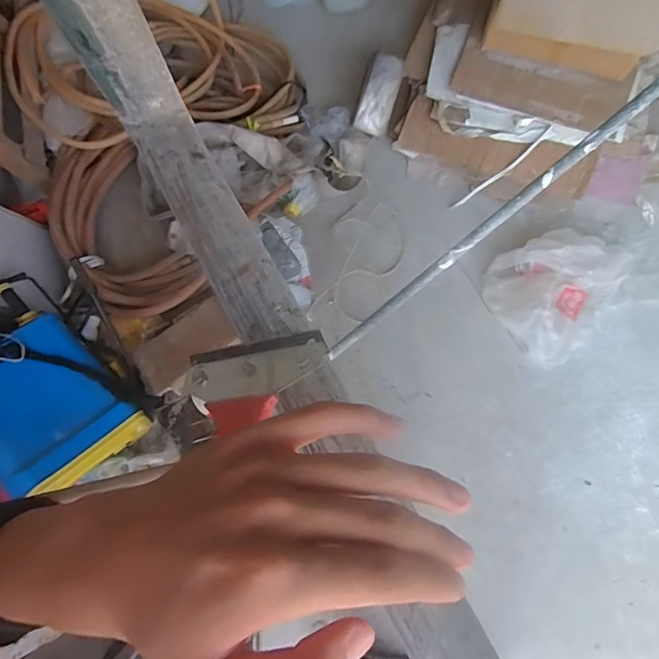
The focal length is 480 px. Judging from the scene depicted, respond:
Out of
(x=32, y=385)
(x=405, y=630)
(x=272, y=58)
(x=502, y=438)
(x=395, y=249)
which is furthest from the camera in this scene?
(x=272, y=58)

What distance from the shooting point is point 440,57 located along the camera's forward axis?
1598 millimetres

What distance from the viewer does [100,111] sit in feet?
5.192

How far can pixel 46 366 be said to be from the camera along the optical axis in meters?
1.266

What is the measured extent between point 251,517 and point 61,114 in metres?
1.784

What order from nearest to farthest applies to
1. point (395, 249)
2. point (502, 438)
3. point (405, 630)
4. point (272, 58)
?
point (405, 630) < point (502, 438) < point (395, 249) < point (272, 58)

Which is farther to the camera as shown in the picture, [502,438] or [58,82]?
[58,82]

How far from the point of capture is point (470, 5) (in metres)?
1.579

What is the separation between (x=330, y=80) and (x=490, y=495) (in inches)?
62.24

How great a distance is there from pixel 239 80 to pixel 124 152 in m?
0.481

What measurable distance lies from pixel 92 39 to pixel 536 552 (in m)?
1.462

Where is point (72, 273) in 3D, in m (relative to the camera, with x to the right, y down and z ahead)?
(-0.783, -0.170, 1.471)

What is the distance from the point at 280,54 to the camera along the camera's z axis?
167.1cm

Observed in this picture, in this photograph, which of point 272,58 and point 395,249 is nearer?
point 395,249

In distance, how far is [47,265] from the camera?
143.2 centimetres

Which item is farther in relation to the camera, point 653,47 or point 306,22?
point 306,22

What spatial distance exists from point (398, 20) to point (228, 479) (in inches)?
76.61

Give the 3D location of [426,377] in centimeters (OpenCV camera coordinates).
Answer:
(29.1, 14.4, 145.1)

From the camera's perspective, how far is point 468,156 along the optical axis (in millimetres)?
1568

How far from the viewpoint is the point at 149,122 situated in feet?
1.023

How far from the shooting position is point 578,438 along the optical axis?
1.371 m

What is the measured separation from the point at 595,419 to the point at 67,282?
1.614m

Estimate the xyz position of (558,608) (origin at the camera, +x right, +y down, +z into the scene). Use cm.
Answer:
(60.3, 73.5, 127.4)
